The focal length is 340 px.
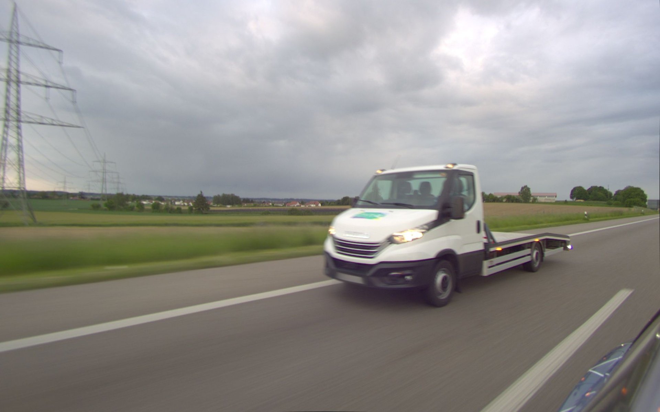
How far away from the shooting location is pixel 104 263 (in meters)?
8.52

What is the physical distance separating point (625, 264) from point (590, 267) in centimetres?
119

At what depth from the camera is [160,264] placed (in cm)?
804

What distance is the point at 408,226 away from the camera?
16.7 ft

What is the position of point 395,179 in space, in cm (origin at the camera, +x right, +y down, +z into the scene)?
(139, -44, 682)

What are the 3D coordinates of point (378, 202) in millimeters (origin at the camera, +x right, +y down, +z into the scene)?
(1015, 6, 6537)

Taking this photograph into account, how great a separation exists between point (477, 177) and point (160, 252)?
321 inches

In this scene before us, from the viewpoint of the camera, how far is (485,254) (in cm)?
602

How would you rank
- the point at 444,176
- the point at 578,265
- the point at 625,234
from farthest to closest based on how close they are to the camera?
the point at 625,234
the point at 578,265
the point at 444,176

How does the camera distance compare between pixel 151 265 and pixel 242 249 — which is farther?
pixel 242 249

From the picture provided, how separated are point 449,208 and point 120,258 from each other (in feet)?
26.4

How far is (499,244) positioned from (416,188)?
1857 mm

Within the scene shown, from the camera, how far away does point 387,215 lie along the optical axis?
18.3ft

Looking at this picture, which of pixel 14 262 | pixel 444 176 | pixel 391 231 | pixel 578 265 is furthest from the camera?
pixel 578 265

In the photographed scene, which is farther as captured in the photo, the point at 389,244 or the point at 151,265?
the point at 151,265

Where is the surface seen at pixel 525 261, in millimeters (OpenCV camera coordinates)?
(4097, 1177, 7011)

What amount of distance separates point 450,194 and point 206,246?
7.42m

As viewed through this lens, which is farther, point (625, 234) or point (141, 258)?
point (625, 234)

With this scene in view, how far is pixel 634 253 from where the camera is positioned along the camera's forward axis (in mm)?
10647

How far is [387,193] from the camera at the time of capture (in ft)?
23.3

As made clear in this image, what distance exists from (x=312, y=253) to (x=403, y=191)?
3.93m

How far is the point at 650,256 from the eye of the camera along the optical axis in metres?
9.95

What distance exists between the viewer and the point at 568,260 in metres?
9.18
